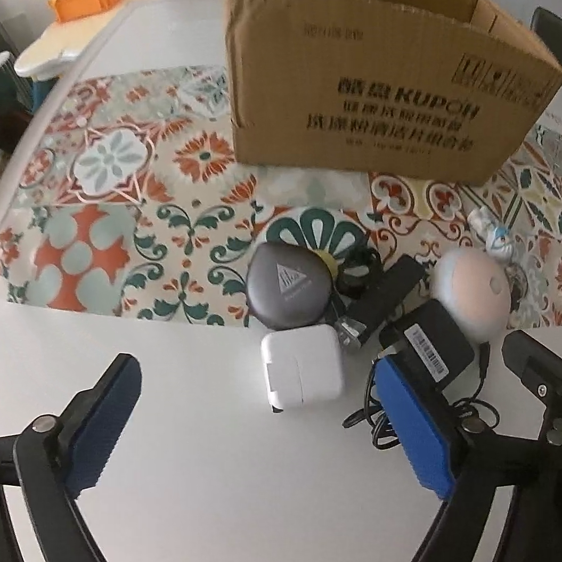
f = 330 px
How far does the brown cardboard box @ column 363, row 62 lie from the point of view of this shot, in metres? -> Depth: 0.151 metres.
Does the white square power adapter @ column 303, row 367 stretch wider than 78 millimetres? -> No
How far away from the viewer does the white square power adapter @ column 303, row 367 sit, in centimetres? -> 17.1 centimetres from the camera.
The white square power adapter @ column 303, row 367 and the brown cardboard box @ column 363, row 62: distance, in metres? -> Roughly 0.174 metres.
